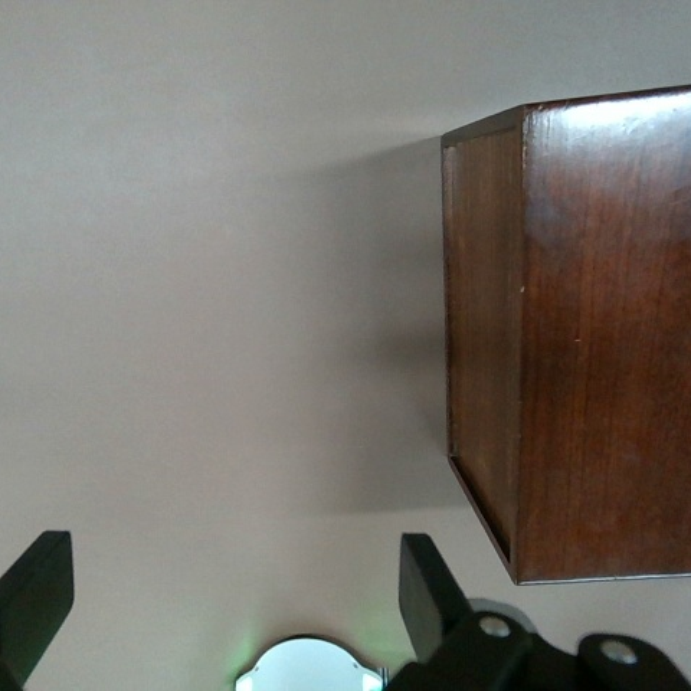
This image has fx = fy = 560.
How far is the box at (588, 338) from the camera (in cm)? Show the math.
Real span ≈ 34.1 cm
Endpoints: (583, 100), (594, 579)
Apparent span = √((594 - 583)² + (579 - 100)²) = 479 px
Depth = focal length × real span / apparent span = 560 × 34.1 / 479 = 39.9 cm
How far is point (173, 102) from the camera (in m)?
0.545
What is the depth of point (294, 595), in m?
0.693
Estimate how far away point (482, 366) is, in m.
0.466
